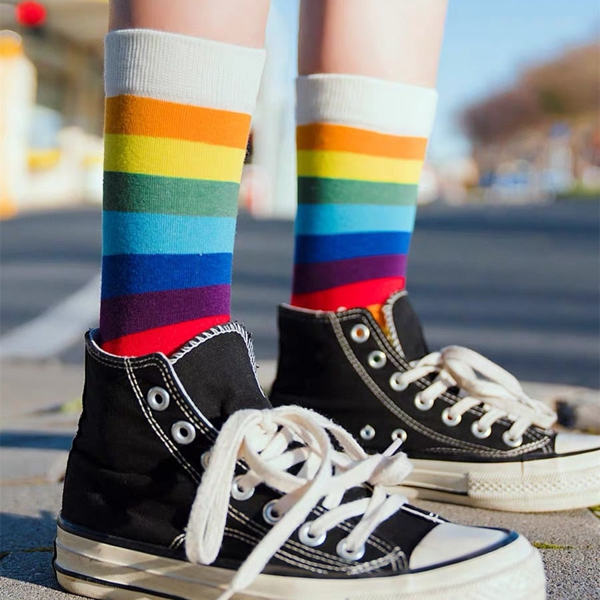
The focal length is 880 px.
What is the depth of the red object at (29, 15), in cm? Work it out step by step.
Endpoints: (15, 14), (47, 14)
Real span ≈ 25.6 cm
Span in pixels = 47 - 15 = 32 px
Depth = focal length × real span / span in pixels = 880 × 25.6 / 32 = 704.0 cm
